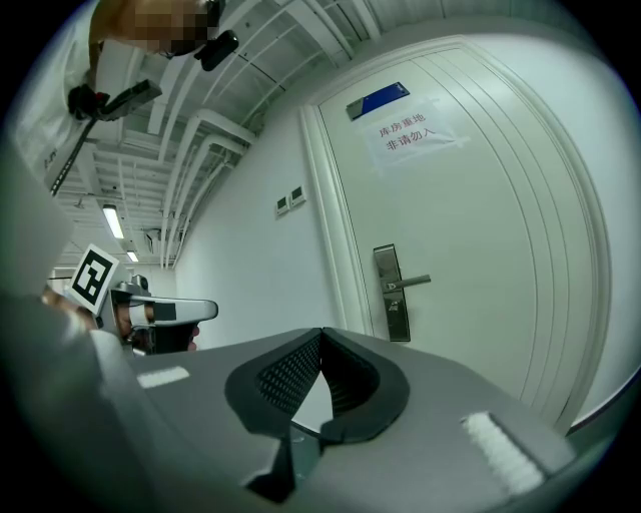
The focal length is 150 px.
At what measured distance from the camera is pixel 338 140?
0.570 metres

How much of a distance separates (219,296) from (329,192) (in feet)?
4.552

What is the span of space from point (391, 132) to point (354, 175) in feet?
0.720

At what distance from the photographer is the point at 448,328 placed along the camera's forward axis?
1.183 ft

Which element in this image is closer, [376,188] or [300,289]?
[376,188]

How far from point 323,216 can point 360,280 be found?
0.282 meters

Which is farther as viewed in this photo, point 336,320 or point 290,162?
point 290,162

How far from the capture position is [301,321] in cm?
67.9

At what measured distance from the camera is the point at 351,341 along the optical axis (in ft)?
0.280

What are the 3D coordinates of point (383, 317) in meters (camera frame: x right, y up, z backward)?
(0.208, -0.213, -0.482)

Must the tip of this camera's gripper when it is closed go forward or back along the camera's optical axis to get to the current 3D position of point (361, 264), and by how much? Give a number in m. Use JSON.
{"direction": "forward", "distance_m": 0.421}

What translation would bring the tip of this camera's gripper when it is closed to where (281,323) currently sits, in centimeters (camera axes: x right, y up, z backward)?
(-21.2, -31.0, -65.1)

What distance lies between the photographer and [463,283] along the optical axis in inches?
13.13

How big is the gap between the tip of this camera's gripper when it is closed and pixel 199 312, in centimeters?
13.4

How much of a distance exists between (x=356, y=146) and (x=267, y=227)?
0.604m

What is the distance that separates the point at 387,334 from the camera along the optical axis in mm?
472

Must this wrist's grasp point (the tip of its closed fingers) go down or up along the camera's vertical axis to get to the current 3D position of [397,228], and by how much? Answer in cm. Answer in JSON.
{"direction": "up", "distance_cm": 13.8}

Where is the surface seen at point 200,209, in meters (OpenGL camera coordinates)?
(-1.685, 0.631, -1.714)

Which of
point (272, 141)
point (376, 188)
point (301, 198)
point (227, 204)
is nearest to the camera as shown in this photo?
point (376, 188)

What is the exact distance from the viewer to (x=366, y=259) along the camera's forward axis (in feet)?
1.696

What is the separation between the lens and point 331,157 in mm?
589

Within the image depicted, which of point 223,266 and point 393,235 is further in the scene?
point 223,266

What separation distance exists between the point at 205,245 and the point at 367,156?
72.89 inches

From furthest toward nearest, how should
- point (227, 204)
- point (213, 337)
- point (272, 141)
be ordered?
point (213, 337) > point (227, 204) > point (272, 141)

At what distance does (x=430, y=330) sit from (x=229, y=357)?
54.5cm

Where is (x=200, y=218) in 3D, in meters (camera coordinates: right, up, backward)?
(-1.640, 0.493, -1.685)

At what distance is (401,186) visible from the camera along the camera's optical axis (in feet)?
1.434
